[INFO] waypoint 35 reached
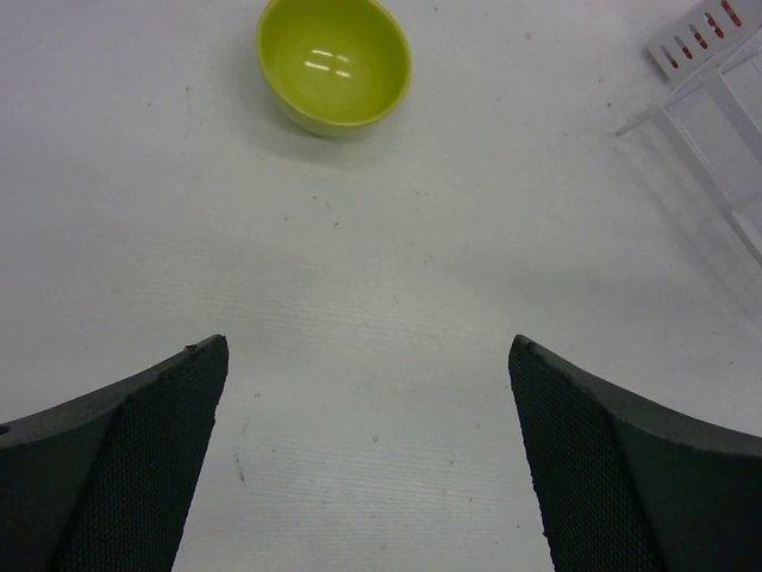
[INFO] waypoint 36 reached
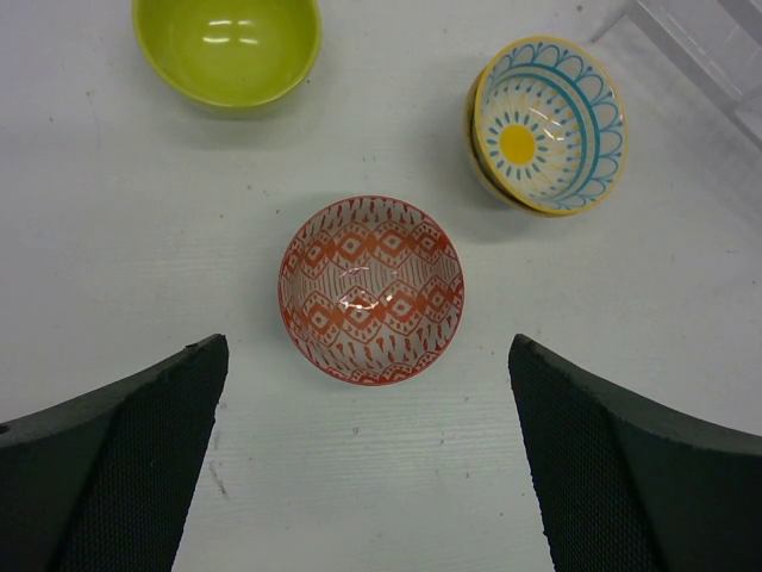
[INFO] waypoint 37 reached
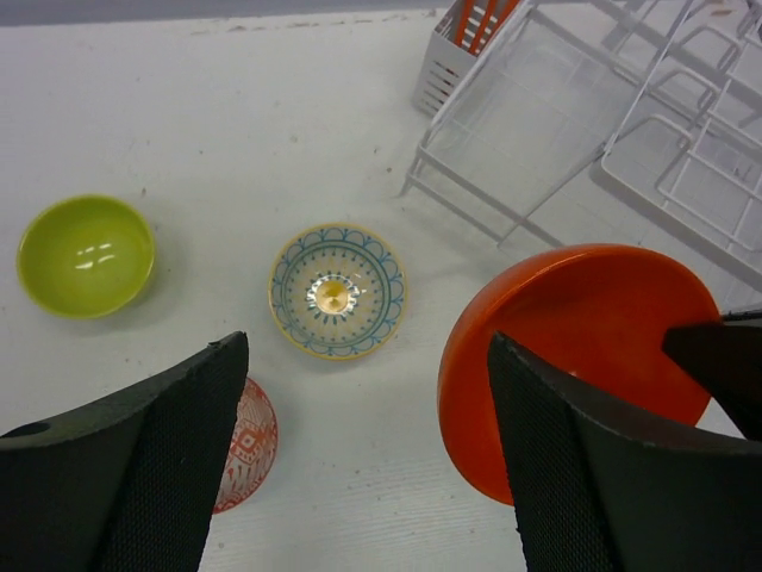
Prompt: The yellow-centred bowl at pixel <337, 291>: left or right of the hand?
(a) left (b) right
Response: (a) left

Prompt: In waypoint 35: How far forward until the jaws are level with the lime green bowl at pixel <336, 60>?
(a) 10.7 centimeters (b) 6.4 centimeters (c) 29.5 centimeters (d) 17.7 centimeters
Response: (c) 29.5 centimeters

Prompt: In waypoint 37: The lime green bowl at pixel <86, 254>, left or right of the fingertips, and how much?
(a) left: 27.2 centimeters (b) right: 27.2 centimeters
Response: (a) left: 27.2 centimeters

